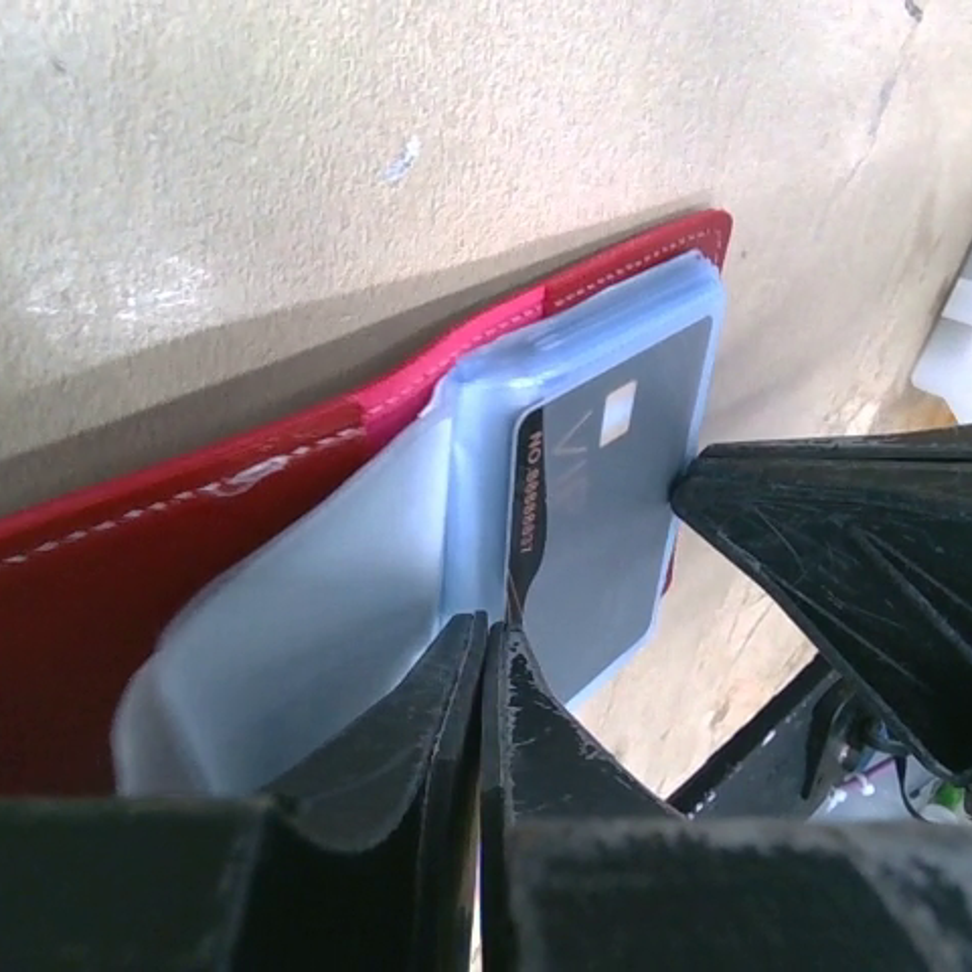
Operator: From the red cover at pixel (x=67, y=608), is the gripper toward the left or right edge of the image?
Robot: right
Operator: Pretend the robot grabs the red cover at pixel (x=67, y=608) and brings it to the grey card at pixel (x=614, y=507). Does the gripper carry it left or right in the frame?
Robot: right
Operator: Suppose the grey card at pixel (x=614, y=507) doesn't move. Would the red cover at pixel (x=67, y=608) have to travel farther from the camera or closer to the camera to reach it?
Robot: farther
